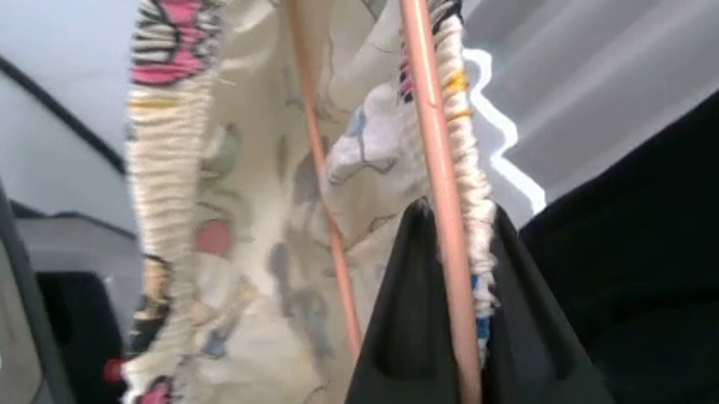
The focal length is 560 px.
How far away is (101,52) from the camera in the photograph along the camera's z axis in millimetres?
1132

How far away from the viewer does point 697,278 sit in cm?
45.4

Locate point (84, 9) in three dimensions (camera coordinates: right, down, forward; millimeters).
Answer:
(-547, -384, 1151)

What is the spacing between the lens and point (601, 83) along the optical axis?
1108mm

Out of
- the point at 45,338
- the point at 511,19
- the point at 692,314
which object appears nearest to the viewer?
the point at 45,338

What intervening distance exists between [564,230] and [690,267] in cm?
26.3

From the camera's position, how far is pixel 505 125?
1.36 metres

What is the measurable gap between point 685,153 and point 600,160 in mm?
565

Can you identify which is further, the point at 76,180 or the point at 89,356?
the point at 76,180

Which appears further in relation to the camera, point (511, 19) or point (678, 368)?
point (511, 19)

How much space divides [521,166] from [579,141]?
0.18 m

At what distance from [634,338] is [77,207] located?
914mm

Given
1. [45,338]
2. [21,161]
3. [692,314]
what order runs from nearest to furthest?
1. [45,338]
2. [692,314]
3. [21,161]

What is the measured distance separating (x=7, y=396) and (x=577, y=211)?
661mm

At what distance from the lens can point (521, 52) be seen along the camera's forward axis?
4.239ft

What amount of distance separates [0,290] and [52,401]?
0.222ft

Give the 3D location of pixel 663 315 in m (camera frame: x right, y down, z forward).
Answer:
(0.271, 0.101, 0.465)

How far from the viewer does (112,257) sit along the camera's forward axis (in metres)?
0.76

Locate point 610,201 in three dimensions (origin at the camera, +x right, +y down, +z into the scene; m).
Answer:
(0.318, -0.001, 0.674)

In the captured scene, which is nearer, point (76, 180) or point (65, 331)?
point (65, 331)

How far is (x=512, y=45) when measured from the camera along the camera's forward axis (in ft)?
4.33

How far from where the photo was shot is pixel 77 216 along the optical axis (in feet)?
2.57

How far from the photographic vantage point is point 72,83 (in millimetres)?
1083
